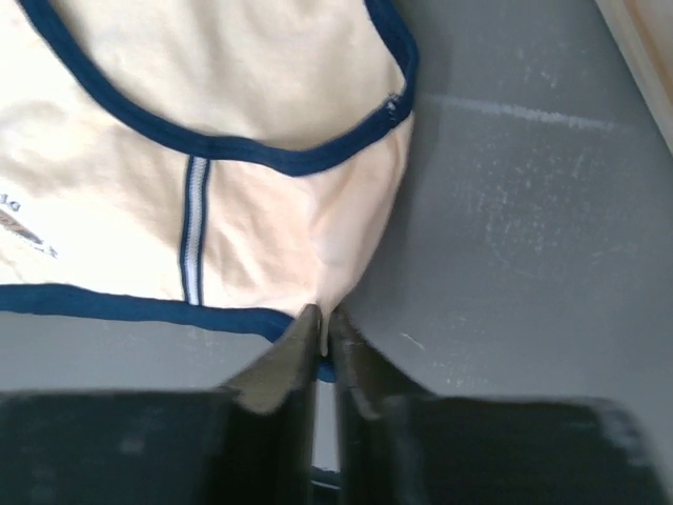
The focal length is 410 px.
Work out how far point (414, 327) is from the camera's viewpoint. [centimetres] Depth: 16.1 cm.
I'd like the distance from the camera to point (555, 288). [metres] Estimated at 0.143 m.
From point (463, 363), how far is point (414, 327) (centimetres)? Close to 2.5 cm.
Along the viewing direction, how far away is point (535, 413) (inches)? Somewhere near 1.3 in.
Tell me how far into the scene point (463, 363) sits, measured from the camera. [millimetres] Point (463, 363) sits about 165 mm away.
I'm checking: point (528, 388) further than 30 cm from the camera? No.
